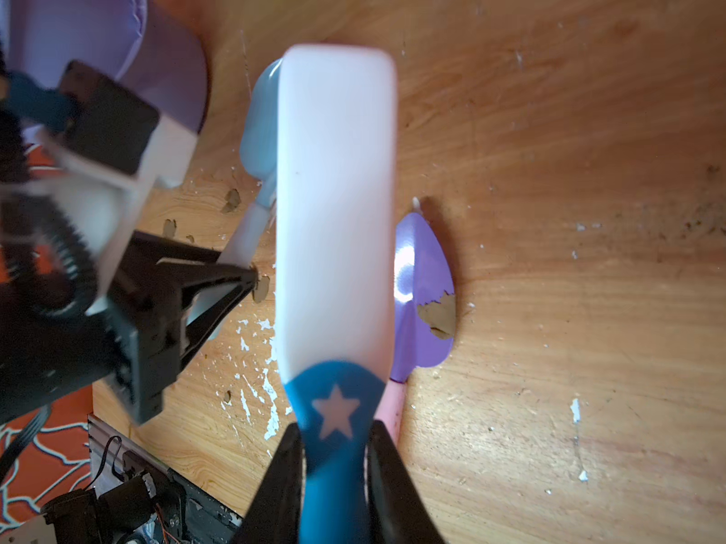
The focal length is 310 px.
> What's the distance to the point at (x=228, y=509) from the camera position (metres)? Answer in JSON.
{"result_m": 0.366}
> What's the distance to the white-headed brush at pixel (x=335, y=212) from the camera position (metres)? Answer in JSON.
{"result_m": 0.073}
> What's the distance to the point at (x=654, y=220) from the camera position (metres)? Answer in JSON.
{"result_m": 0.165}
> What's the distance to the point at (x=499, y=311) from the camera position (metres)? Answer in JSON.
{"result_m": 0.201}
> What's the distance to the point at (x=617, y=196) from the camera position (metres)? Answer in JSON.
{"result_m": 0.171}
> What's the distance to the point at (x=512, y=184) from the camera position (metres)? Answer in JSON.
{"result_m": 0.195}
